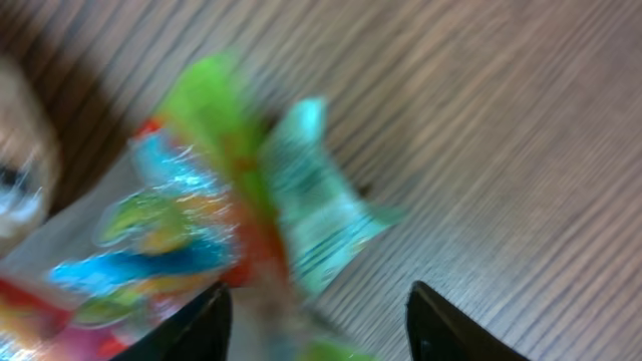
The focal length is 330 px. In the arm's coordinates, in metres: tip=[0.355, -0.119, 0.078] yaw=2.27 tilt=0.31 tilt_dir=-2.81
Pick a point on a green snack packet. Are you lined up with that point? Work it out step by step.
Green snack packet: at (328, 224)
Where the gripper would land: (301, 223)
Error right in the image ≈ 0.014 m
Error up in the image ≈ 0.000 m
Image right, in the arm's axes = (cos(yaw), sin(yaw)) = (cos(2.27), sin(2.27)) = (-0.644, 0.765)
Image up, in the arm's axes = (-sin(yaw), cos(yaw)) = (-0.765, -0.644)
Move = error right · image right + error up · image up = 0.014 · (-0.644, 0.765) + 0.000 · (-0.765, -0.644) = (-0.009, 0.011) m
New position = tip + move = (0.355, -0.119) + (-0.009, 0.011) = (0.346, -0.108) m
Length of the move = √((-0.009)² + 0.011²) = 0.014 m
Lined up (within 0.02 m)? 0.014 < 0.02, so yes
